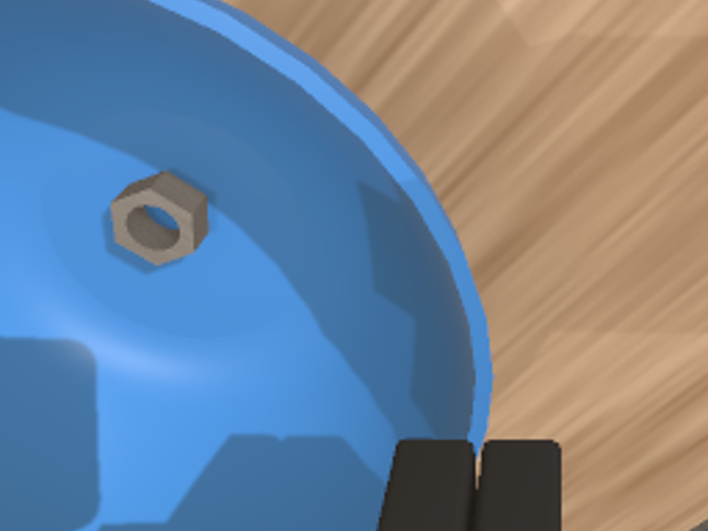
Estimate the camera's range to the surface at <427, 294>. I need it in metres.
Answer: 0.167 m
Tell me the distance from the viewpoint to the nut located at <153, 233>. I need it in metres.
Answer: 0.191 m
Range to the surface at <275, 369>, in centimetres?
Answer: 20.8 cm
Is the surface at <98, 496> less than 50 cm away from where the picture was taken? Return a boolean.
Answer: true
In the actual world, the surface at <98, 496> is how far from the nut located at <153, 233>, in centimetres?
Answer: 6.4 cm
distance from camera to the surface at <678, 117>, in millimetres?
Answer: 156 mm
